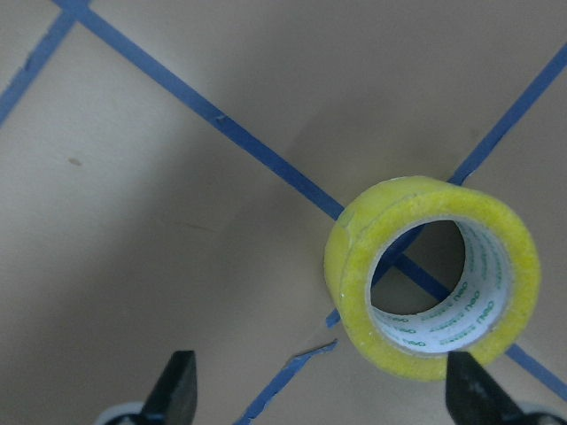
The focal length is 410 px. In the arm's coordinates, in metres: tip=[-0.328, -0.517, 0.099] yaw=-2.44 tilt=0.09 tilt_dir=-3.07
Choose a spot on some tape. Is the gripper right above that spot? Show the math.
Tape: at (485, 313)
Where the gripper would land: (294, 276)
Gap right in the image ≈ 0.106 m
Gap up in the image ≈ -0.015 m
Image right, in the arm's axes = (cos(yaw), sin(yaw)) = (cos(-2.44), sin(-2.44)) = (-0.764, -0.645)
Image up, in the arm's axes = (-sin(yaw), cos(yaw)) = (0.645, -0.764)
Move = gap right × image right + gap up × image up = 0.106 × (-0.764, -0.645) + (-0.015) × (0.645, -0.764) = (-0.091, -0.057) m
Target = tip + move = (-0.328, -0.517) + (-0.091, -0.057) = (-0.419, -0.574) m
Length of the move = √((-0.091)² + (-0.057)²) = 0.107 m
Lined up (within 0.02 m)? 0.107 ≥ 0.02, so no
